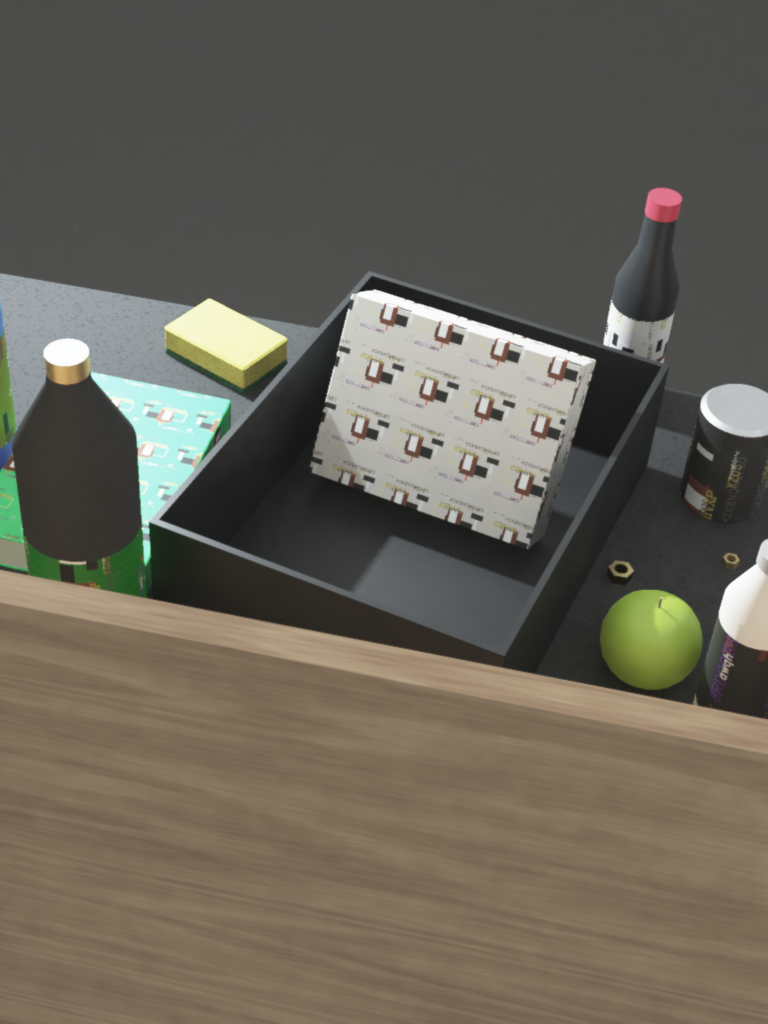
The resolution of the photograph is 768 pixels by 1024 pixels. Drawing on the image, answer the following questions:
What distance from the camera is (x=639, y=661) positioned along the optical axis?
49.52 inches

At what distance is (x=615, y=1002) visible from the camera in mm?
843

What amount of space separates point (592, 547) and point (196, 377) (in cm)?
44.9

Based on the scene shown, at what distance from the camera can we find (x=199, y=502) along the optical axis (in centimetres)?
130.7

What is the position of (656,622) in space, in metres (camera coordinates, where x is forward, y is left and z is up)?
(1.257, -0.215, -0.087)

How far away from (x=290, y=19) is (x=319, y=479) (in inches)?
113.98

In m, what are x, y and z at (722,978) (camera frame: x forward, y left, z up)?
(0.809, -0.172, -0.237)

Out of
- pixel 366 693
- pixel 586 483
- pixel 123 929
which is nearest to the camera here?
pixel 366 693

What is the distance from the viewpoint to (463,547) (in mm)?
1411

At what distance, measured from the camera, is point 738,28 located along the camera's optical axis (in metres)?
4.19

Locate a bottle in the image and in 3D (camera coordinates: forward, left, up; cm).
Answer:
(647, 284), at (146.7, -24.3, 21.0)

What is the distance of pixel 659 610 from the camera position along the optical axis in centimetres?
126.4

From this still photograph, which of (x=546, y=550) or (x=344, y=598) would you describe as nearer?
(x=344, y=598)

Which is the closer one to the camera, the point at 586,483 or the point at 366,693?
the point at 366,693

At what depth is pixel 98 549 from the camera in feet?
3.78

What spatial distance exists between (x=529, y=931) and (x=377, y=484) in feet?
2.11

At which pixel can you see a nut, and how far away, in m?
(622, 569), 1.400 m

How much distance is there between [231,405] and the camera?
60.79 inches

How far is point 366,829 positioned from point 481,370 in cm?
63.8
